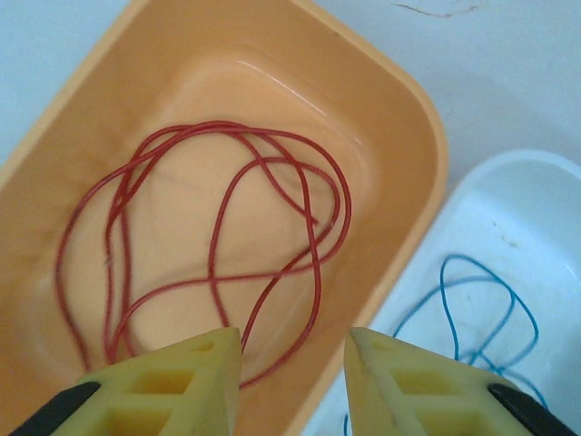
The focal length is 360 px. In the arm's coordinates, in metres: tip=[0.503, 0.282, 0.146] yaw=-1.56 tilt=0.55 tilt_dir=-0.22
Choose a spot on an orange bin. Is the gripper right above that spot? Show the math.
Orange bin: at (270, 64)
Where the gripper would land: (263, 287)
Error right in the image: about 0.001 m
Error up in the image: about 0.131 m
Image right, in the arm's axes = (cos(yaw), sin(yaw)) = (cos(-1.56), sin(-1.56)) = (0.011, -1.000)
Image up, in the arm's axes = (-sin(yaw), cos(yaw)) = (1.000, 0.011)
Move = error right * image right + error up * image up = 0.001 * (0.011, -1.000) + 0.131 * (1.000, 0.011) = (0.131, 0.000) m
New position = tip + move = (0.503, 0.282) + (0.131, 0.000) = (0.634, 0.282) m
Length of the move = sqrt(0.131^2 + 0.000^2) = 0.131 m
Lined up (within 0.02 m)? 0.131 >= 0.02, so no
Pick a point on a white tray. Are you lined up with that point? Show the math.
White tray: at (511, 217)
Where the gripper would land: (263, 287)
Error right in the image: about 0.161 m
Error up in the image: about 0.043 m
Image right, in the arm's axes = (cos(yaw), sin(yaw)) = (cos(-1.56), sin(-1.56)) = (0.011, -1.000)
Image up, in the arm's axes = (-sin(yaw), cos(yaw)) = (1.000, 0.011)
Move = error right * image right + error up * image up = 0.161 * (0.011, -1.000) + 0.043 * (1.000, 0.011) = (0.045, -0.161) m
New position = tip + move = (0.503, 0.282) + (0.045, -0.161) = (0.548, 0.121) m
Length of the move = sqrt(0.045^2 + (-0.161)^2) = 0.167 m
Lined up (within 0.02 m)? 0.167 >= 0.02, so no
